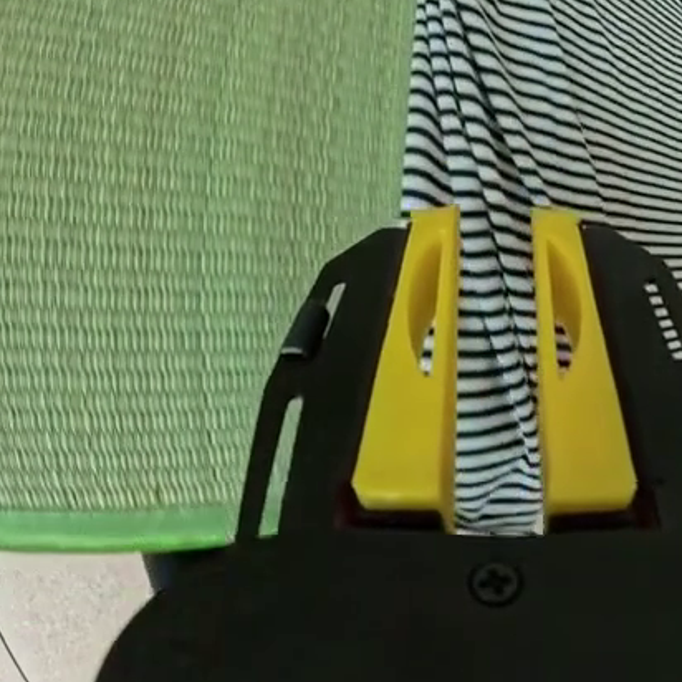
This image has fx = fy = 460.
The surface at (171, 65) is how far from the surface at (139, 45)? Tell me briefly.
Roughly 20 mm in a straight line.

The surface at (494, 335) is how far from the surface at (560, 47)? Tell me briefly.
Roughly 232 mm in a straight line.

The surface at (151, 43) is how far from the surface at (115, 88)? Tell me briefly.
Roughly 28 mm in a straight line.

